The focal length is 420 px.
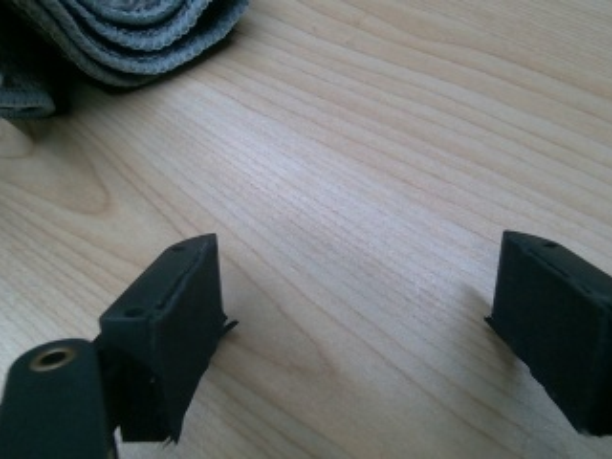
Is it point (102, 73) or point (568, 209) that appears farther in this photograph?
point (102, 73)

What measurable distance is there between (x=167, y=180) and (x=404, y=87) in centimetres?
8.9

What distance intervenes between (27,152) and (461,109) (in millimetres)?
152

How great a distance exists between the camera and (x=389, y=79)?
151 millimetres

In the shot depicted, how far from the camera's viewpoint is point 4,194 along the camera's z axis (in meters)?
0.140

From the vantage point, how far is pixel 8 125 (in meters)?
0.155

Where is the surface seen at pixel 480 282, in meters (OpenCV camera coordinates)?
(0.050, 0.015, 0.116)

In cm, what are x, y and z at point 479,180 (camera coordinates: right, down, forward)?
(5.5, -1.5, 12.9)

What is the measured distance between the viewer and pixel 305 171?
137mm

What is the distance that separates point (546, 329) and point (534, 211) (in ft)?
0.193

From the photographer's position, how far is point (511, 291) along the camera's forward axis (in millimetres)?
85

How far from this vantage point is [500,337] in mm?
106

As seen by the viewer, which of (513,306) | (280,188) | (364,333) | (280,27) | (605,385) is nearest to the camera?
(605,385)

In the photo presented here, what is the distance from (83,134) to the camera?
15.1cm

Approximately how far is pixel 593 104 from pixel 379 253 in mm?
94

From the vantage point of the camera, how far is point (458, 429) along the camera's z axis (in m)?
0.099

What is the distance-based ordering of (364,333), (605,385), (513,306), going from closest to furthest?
(605,385) → (513,306) → (364,333)

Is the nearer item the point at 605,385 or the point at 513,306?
the point at 605,385

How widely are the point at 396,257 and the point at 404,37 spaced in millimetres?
93

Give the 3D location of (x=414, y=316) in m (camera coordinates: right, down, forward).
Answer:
(0.030, 0.024, 0.113)

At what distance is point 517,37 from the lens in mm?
157

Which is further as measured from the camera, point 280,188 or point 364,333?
point 280,188
